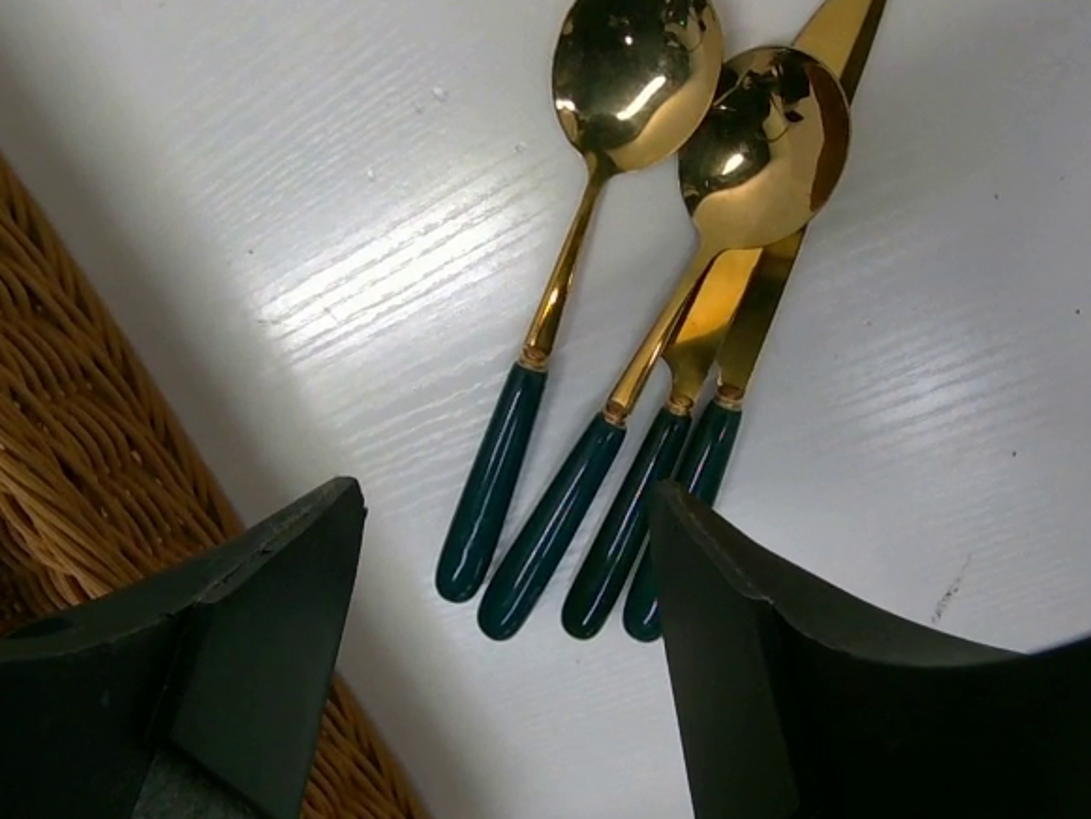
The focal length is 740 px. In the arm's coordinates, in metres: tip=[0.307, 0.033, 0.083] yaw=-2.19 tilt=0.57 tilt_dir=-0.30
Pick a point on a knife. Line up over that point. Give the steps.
Knife: at (844, 14)
Going straight down, the gripper lands at: (559, 393)
Offset right in the image ≈ 0.065 m
Offset up in the image ≈ 0.097 m
Image right, in the arm's axes = (cos(yaw), sin(yaw)) = (cos(-2.19), sin(-2.19)) = (-0.580, -0.814)
Image up, in the arm's axes = (-sin(yaw), cos(yaw)) = (0.814, -0.580)
Move = offset right · image right + offset up · image up = 0.065 · (-0.580, -0.814) + 0.097 · (0.814, -0.580) = (0.041, -0.109) m
Target = tip + move = (0.307, 0.033) + (0.041, -0.109) = (0.348, -0.076) m
Length of the move = √(0.041² + (-0.109)²) = 0.116 m
Lined up before the move (within 0.02 m)? 0.116 ≥ 0.02, so no
